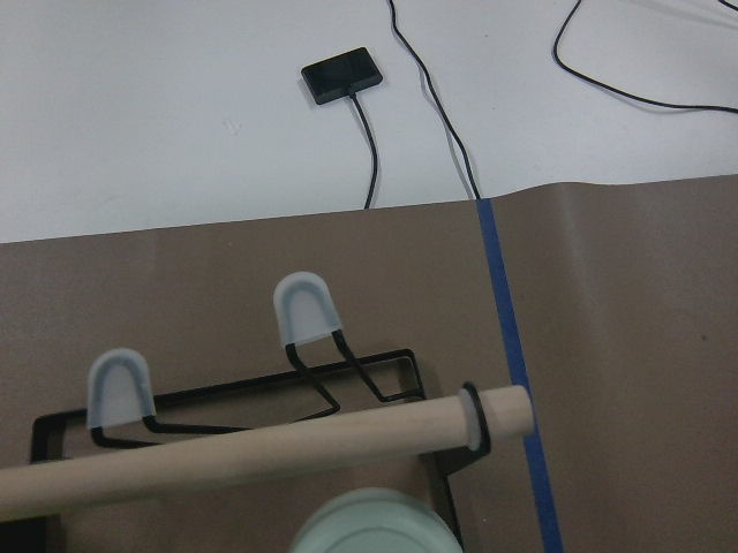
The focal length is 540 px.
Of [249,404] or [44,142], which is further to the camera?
[44,142]

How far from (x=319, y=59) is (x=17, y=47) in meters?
0.337

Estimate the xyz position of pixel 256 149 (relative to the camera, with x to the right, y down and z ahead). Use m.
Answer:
(-0.110, -0.127, 0.524)

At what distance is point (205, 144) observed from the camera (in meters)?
0.527

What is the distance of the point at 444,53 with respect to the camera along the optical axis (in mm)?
567

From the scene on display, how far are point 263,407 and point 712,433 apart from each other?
264mm

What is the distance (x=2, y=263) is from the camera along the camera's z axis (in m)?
0.371

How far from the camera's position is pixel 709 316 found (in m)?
0.337

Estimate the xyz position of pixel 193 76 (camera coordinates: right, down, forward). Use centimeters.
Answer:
(-18.5, -21.3, 56.2)

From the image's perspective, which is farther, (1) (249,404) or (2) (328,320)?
(1) (249,404)

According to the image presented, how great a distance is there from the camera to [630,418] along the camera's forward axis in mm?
314

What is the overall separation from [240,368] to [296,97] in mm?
322

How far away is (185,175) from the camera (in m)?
0.515

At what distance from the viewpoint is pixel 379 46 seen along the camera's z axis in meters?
0.572

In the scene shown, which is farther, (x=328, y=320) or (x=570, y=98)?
(x=570, y=98)

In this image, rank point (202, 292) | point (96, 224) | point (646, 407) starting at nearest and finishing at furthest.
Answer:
1. point (646, 407)
2. point (202, 292)
3. point (96, 224)

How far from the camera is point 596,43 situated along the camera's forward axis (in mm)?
566

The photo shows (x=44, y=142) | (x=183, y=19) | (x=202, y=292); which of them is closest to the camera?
(x=202, y=292)

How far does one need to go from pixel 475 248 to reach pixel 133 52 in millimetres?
452

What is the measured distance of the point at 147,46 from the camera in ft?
1.907

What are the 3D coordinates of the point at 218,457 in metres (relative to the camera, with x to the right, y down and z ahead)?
(-0.040, 0.047, 0.141)

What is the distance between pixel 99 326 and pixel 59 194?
230mm

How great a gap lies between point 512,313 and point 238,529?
207mm
